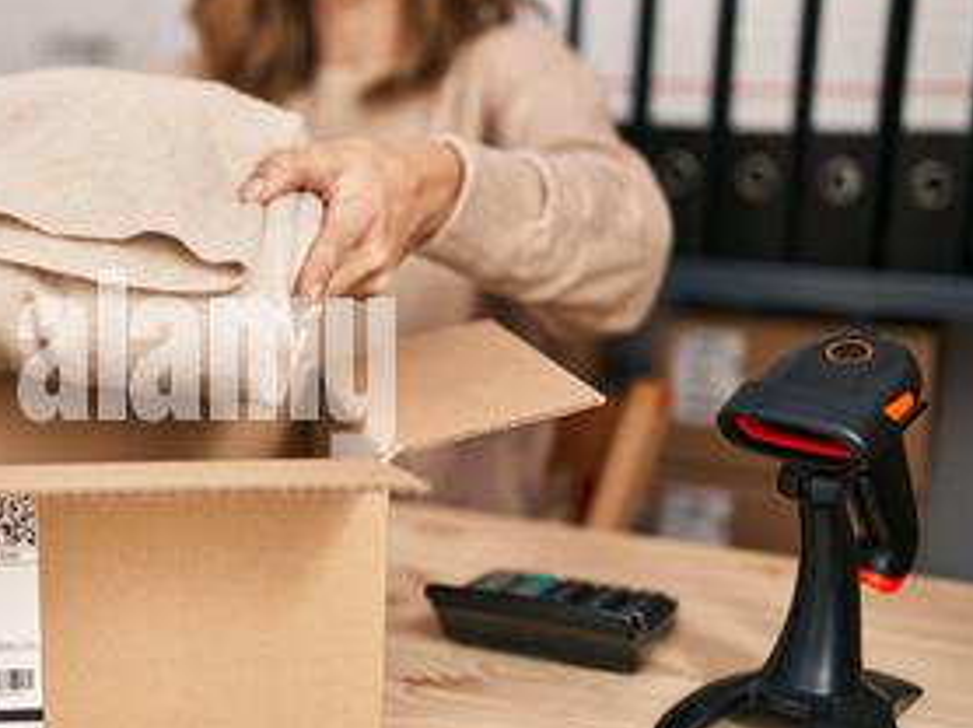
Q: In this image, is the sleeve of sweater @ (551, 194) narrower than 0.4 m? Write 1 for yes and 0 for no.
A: 1
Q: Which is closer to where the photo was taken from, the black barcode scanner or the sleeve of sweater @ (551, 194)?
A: black barcode scanner
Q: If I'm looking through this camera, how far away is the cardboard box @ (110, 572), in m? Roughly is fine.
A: 1.1
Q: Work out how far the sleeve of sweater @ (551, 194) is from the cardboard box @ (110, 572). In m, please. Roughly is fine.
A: 0.6
